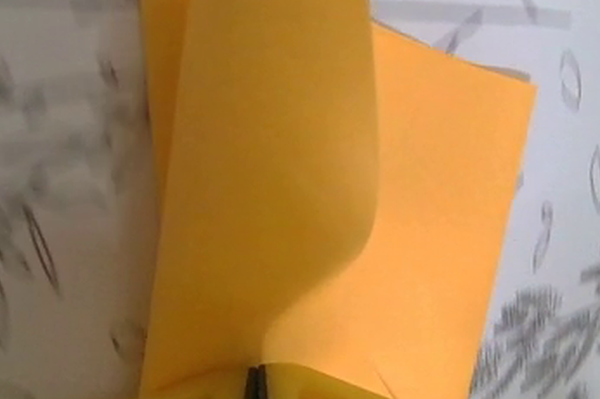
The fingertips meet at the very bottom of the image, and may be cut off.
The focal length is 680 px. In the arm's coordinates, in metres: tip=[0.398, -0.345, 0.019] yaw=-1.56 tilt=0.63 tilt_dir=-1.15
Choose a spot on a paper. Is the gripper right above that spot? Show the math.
Paper: at (377, 304)
Spot straight below the gripper: (248, 387)
Error right in the picture ≈ 0.023 m
Error up in the picture ≈ 0.007 m
Picture right, in the arm's axes = (cos(yaw), sin(yaw)) = (cos(-1.56), sin(-1.56)) = (0.011, -1.000)
Picture up, in the arm's axes = (-sin(yaw), cos(yaw)) = (1.000, 0.011)
Move = error right × picture right + error up × picture up = 0.023 × (0.011, -1.000) + 0.007 × (1.000, 0.011) = (0.007, -0.023) m
Goal = tip + move = (0.398, -0.345) + (0.007, -0.023) = (0.405, -0.368) m
Length of the move = √(0.007² + (-0.023)²) = 0.024 m
Lined up (within 0.02 m)? 0.024 ≥ 0.02, so no
